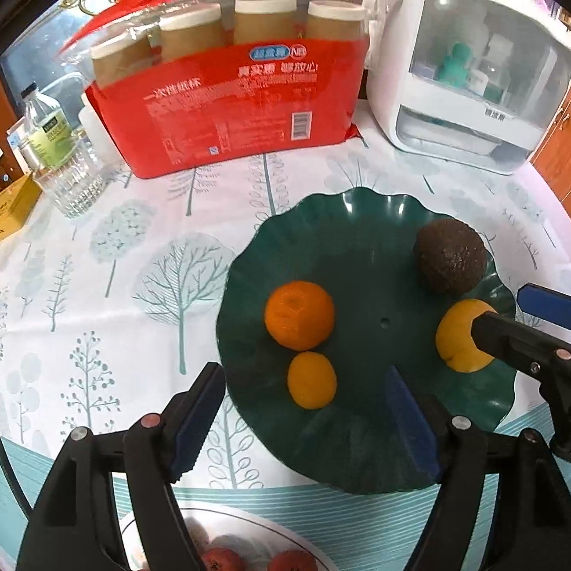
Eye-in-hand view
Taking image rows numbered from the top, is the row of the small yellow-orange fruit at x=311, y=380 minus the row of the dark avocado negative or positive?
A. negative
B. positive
B

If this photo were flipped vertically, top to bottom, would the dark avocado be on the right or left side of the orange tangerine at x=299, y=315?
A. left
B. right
B

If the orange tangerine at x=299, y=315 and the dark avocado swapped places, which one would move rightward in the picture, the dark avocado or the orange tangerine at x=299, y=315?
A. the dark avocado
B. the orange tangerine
B

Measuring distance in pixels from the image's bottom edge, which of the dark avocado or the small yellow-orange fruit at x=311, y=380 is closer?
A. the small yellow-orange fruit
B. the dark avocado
A

